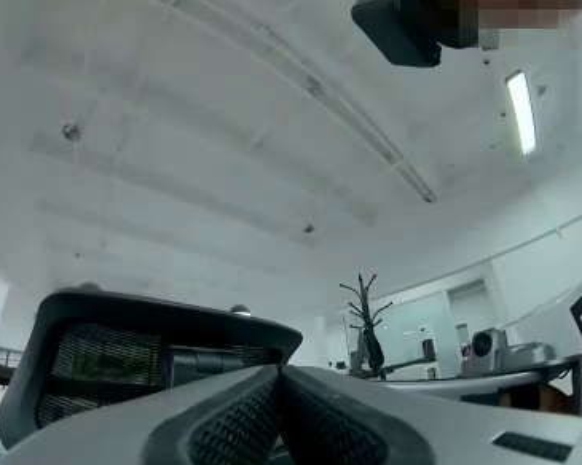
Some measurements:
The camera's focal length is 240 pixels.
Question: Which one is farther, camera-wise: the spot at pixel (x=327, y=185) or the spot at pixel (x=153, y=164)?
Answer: It would be the spot at pixel (x=327, y=185).

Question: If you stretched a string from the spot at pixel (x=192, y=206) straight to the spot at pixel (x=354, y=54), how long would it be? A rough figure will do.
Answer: My estimate is 12 ft.

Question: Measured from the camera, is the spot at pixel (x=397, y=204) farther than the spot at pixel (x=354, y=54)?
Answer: Yes.

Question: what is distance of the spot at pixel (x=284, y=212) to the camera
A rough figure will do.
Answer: Somewhere near 17 ft.

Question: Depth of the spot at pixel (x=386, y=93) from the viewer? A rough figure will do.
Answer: 10 ft from the camera.

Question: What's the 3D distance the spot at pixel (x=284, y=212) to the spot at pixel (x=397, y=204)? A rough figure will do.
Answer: About 8 ft, straight-line.

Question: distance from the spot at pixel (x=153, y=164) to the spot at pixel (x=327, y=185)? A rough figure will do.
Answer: 10 ft or so.

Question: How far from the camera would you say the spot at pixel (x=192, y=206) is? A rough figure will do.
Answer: Approximately 14 ft.

